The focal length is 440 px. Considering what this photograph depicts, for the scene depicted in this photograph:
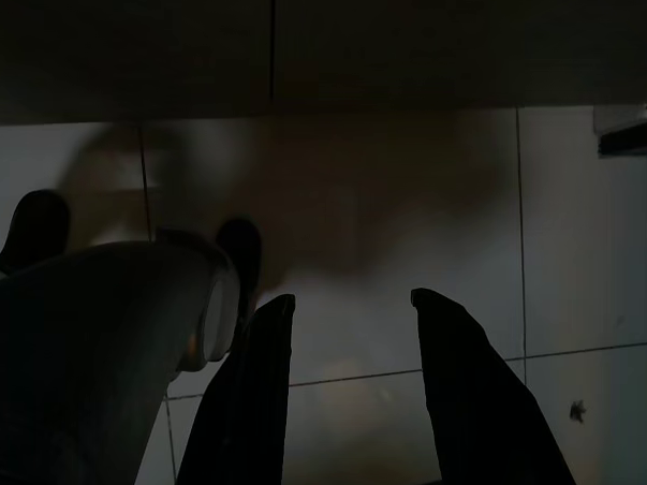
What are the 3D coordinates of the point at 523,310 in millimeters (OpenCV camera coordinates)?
(305, 103, 665)

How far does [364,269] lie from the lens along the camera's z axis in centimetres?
62.5

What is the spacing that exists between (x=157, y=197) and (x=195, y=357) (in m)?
0.379

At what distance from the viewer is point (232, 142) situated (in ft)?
1.911

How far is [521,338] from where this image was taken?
0.669 m

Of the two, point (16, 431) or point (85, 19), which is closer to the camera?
point (16, 431)

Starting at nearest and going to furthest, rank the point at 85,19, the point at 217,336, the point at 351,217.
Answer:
1. the point at 85,19
2. the point at 217,336
3. the point at 351,217

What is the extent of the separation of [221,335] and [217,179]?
0.981 ft

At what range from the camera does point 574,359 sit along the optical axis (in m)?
0.684

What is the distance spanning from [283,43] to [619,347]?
0.699 m

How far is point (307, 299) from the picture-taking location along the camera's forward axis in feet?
2.033

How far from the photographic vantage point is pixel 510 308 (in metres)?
0.662

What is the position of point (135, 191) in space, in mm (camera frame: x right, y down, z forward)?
(-252, -69, 575)

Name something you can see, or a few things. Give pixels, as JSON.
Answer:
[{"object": "tiled floor", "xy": [405, 205]}]

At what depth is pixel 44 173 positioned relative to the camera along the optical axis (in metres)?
0.559

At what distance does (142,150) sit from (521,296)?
58.8 centimetres

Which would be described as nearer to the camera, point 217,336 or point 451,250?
point 217,336

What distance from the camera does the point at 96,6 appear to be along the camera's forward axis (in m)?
0.246
